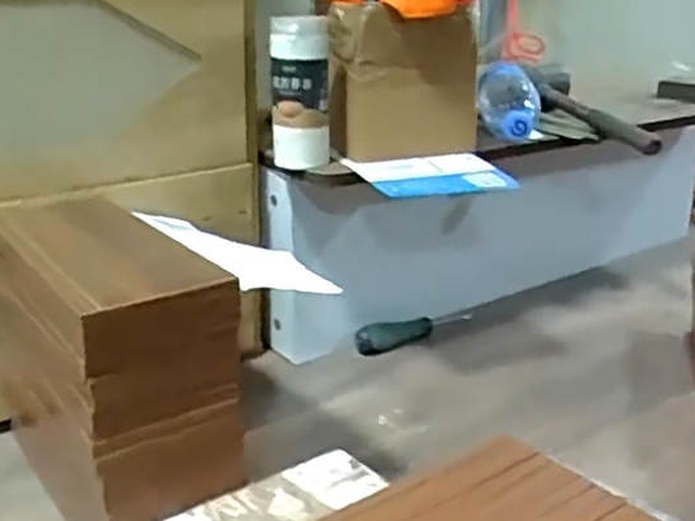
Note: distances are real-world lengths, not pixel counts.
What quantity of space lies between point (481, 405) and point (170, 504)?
0.36 m

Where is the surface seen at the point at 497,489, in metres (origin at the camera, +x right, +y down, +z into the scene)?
(0.101, 0.154, 0.547)

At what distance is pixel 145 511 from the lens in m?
0.60

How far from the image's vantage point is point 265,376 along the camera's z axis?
930 mm

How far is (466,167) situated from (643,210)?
1.426 ft

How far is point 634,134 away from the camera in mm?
991

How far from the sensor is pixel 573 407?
2.809ft

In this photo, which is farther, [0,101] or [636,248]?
[636,248]

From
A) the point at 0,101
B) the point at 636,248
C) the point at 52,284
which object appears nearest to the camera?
the point at 52,284

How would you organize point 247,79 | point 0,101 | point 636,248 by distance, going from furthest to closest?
point 636,248
point 247,79
point 0,101

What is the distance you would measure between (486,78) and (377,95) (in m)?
0.26

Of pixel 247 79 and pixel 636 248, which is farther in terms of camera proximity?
pixel 636 248

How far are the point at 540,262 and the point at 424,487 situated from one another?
69.4 centimetres

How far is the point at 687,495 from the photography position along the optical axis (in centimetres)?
74.1

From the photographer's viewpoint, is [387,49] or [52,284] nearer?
[52,284]

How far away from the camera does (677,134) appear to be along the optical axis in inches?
42.54

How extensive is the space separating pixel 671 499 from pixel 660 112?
597 millimetres

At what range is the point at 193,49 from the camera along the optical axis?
81.2cm

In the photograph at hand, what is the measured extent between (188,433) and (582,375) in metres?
0.51

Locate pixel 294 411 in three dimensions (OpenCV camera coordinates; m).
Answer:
(-0.057, 0.165, 0.877)

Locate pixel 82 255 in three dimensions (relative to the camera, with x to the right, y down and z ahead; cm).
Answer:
(-20.6, -0.3, 61.5)

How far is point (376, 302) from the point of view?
1.12m

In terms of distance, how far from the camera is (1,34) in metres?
0.71
